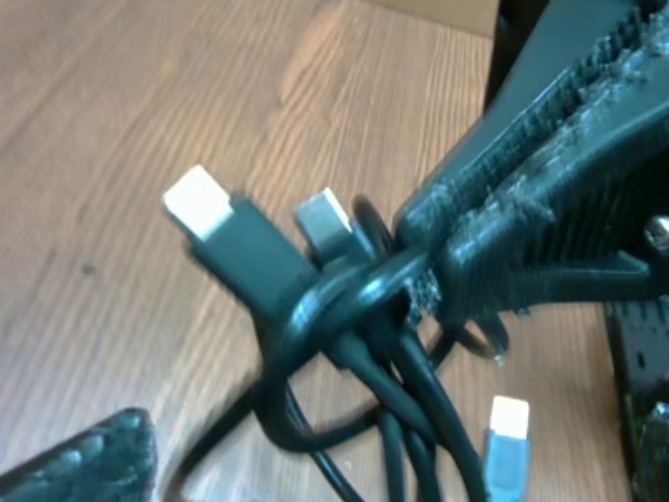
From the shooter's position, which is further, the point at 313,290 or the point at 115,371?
the point at 115,371

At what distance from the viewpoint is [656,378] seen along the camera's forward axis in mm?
428

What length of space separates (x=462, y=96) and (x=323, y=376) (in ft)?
1.356

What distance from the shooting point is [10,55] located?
0.578 meters

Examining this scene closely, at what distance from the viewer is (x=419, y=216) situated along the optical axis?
0.090 metres

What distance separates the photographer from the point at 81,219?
0.476 meters

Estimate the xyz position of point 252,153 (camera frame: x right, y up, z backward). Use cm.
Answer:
(-7.9, 9.7, -54.9)

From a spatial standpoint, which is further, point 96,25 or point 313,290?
point 96,25

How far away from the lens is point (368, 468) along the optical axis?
0.385 meters

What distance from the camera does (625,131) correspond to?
91 mm

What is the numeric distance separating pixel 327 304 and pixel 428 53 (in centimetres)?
68.5

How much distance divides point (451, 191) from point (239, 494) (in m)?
0.333

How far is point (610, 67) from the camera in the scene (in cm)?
9.8

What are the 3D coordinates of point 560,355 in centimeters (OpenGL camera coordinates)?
(20.3, -9.4, -46.1)

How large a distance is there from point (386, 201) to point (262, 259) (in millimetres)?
457

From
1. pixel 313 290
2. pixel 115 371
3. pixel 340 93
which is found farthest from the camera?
pixel 340 93

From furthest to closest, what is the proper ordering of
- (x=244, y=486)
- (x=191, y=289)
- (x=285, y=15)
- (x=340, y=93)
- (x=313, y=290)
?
(x=285, y=15), (x=340, y=93), (x=191, y=289), (x=244, y=486), (x=313, y=290)

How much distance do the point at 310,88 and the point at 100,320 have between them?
341 mm

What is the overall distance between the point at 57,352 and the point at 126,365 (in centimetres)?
4.8

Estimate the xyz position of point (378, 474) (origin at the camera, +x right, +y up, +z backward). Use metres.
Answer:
(0.032, -0.160, -0.383)

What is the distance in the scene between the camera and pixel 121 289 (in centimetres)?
44.3

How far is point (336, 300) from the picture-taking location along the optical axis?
0.086 metres
